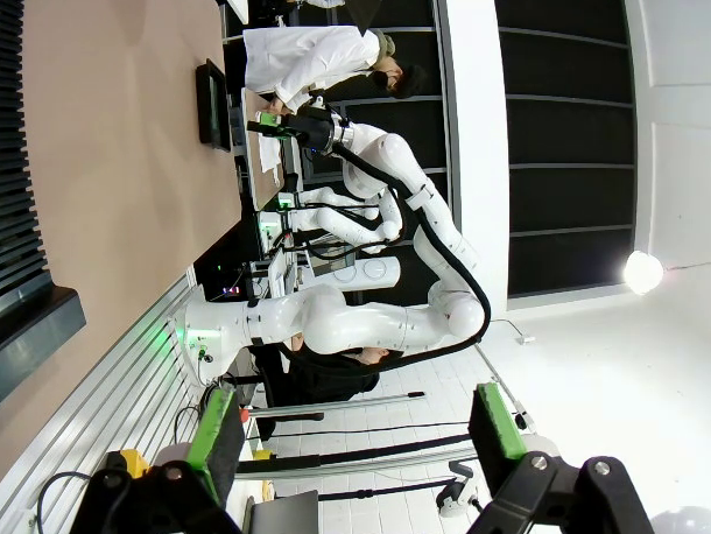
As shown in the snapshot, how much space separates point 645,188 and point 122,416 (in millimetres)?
6199

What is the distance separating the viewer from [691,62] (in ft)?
10.871

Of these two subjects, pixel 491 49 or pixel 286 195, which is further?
pixel 491 49

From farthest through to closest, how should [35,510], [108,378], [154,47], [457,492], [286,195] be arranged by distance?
[286,195], [457,492], [108,378], [154,47], [35,510]

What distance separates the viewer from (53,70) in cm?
29.3

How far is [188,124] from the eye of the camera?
706 millimetres

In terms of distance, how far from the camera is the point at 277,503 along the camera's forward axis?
1.037 metres

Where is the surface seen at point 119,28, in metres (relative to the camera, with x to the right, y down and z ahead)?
(-0.301, -0.305, 0.418)

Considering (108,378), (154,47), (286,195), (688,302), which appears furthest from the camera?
(688,302)

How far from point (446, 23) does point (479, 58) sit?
1.753 ft

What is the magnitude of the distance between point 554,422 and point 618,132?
396.8 cm

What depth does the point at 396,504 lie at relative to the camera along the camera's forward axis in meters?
2.720

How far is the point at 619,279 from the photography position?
5.431 meters

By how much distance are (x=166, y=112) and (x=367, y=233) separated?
1677mm

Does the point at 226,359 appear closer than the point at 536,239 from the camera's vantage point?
Yes

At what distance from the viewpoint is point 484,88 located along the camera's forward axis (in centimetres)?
428.5

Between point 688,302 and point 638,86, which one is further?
point 638,86

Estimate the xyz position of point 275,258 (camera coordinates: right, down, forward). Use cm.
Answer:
(-42.6, -4.7, 222.8)

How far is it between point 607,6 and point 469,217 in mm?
3643

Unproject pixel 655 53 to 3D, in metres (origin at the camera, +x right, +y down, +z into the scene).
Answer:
(3.841, -2.782, 3.936)

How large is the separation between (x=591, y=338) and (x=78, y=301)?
5.109 m

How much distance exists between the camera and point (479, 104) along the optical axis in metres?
4.343

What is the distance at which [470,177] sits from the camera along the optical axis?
15.083ft
